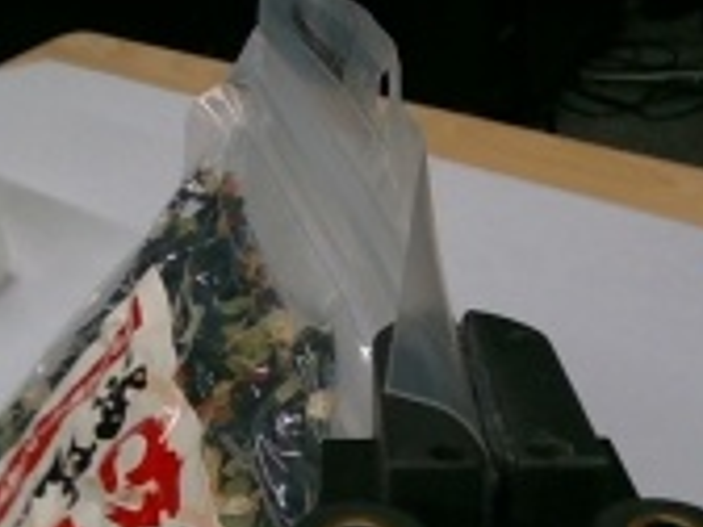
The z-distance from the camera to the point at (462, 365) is 0.11 m.
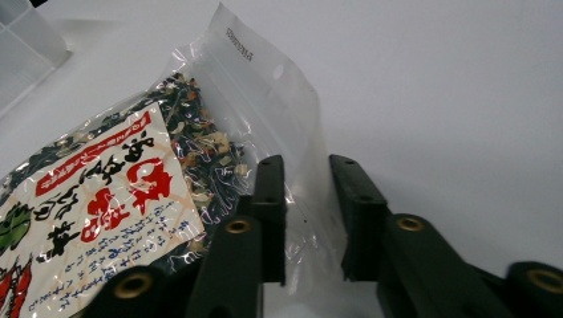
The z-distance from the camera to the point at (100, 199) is 0.12 m.
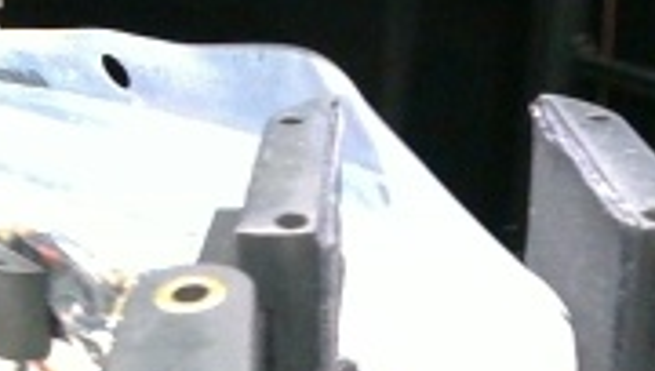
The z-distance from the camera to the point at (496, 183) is 1.73 m.
